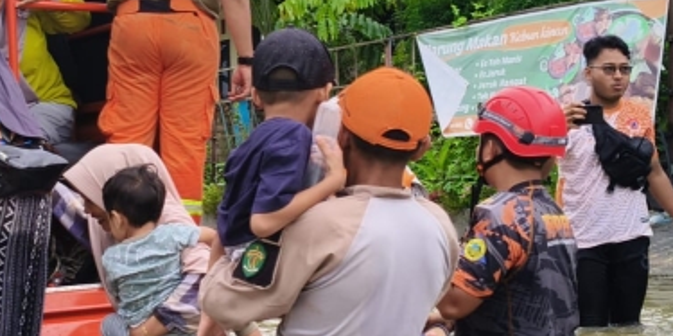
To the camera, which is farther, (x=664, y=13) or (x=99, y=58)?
(x=664, y=13)

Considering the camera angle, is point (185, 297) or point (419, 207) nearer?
point (419, 207)

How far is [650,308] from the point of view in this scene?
8310 mm

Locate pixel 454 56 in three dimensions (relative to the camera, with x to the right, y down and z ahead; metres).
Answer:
(1.19, -1.12, 13.35)

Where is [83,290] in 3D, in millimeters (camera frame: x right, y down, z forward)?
(-1067, 517, 5444)

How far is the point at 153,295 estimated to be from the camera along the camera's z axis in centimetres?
470

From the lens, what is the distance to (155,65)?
5.85 metres

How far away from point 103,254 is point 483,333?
1.47 metres

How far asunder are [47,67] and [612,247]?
9.95 ft

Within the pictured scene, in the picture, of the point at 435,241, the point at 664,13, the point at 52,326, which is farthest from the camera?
the point at 664,13

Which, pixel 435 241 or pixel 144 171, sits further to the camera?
pixel 144 171

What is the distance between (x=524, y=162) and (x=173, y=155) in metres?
1.99

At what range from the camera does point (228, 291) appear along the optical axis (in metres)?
3.37

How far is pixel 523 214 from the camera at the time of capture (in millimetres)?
4401

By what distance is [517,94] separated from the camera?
449 cm

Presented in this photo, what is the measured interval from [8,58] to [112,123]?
0.61 m

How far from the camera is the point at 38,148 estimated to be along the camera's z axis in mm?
4895

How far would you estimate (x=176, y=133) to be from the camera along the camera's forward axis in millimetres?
5940

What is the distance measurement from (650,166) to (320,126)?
3358 mm

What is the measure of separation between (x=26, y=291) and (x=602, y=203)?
3.37 meters

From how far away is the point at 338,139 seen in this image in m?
3.60

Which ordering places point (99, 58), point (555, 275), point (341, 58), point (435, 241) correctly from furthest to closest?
point (341, 58), point (99, 58), point (555, 275), point (435, 241)

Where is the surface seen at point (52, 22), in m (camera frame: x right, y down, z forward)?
(-1.42, -0.73, 6.44)
